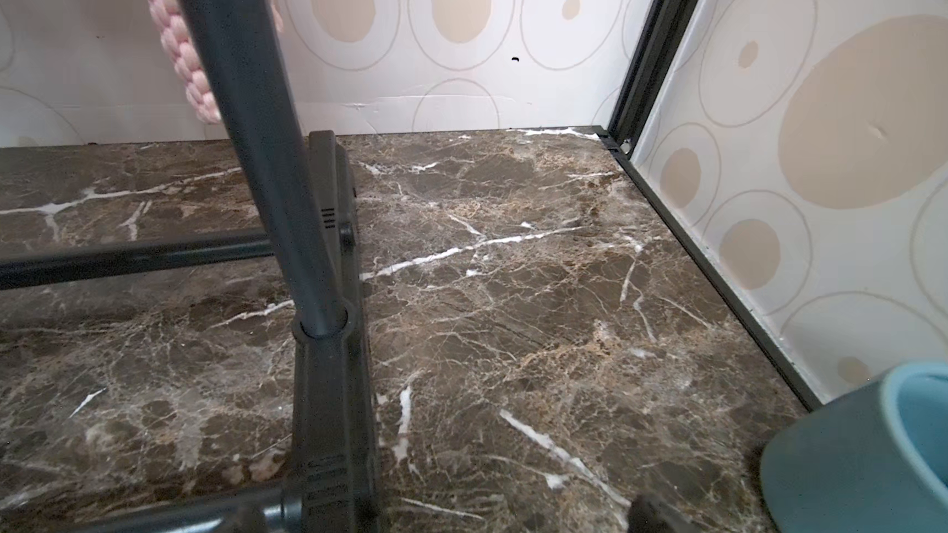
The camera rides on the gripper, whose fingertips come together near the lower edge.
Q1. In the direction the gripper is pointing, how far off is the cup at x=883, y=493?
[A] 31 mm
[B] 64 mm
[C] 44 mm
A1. A

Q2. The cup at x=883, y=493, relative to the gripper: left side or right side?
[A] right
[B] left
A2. A

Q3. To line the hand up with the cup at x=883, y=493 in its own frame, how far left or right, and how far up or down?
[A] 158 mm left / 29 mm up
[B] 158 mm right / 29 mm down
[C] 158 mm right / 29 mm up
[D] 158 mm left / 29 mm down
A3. B

